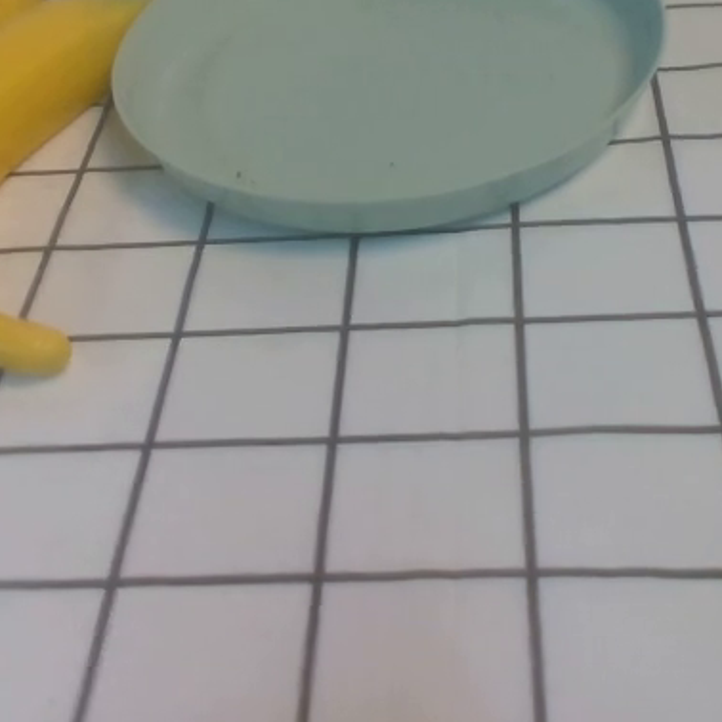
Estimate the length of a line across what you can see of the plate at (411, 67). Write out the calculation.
Physical size: about 18.1 cm
Edge pixels: (116, 100), (661, 39)
Size in pixels = sqrt((661 - 116)^2 + (100 - 39)^2) = 548 px
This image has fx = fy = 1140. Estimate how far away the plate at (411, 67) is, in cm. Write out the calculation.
Depth = focal length * physical size / size in pixels = 1140 * 18.1 / 548 = 37.7 cm
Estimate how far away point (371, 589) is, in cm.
25.9
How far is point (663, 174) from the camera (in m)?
0.36
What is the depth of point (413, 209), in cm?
33.3
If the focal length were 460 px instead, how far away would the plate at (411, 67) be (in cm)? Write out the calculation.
Depth = focal length * physical size / size in pixels = 460 * 18.1 / 548 = 15.2 cm
